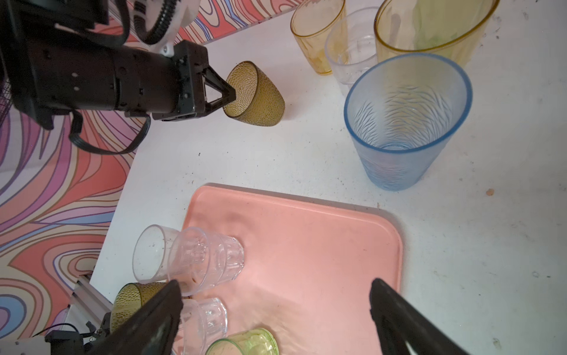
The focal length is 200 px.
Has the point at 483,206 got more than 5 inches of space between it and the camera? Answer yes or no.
yes
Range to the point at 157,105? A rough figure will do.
8 inches
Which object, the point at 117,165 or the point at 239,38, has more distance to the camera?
the point at 117,165
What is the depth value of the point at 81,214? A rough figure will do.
23 inches
